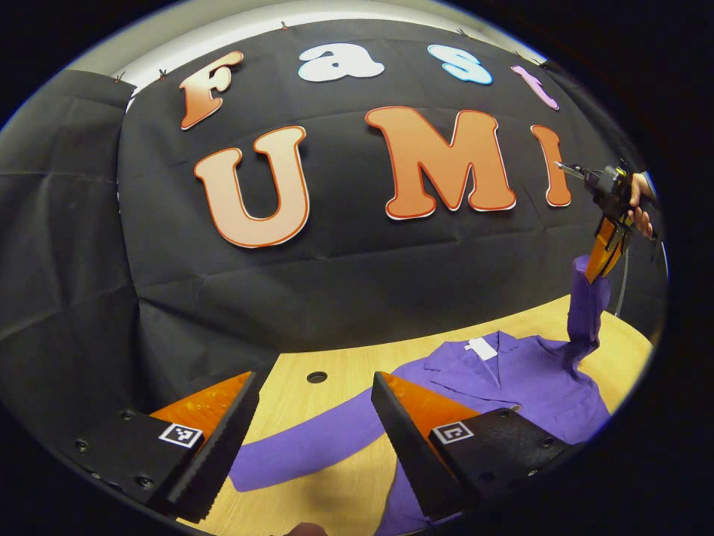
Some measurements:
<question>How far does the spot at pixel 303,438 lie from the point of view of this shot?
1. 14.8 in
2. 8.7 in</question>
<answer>1</answer>
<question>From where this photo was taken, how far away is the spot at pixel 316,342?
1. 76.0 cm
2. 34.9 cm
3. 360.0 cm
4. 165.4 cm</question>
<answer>1</answer>
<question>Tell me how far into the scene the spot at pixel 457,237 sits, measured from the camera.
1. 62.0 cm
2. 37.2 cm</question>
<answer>1</answer>
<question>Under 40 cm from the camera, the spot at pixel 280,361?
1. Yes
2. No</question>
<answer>2</answer>
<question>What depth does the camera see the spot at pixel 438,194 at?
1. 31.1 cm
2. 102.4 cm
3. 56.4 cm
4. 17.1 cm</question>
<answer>3</answer>
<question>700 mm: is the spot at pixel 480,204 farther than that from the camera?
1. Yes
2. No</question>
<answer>2</answer>
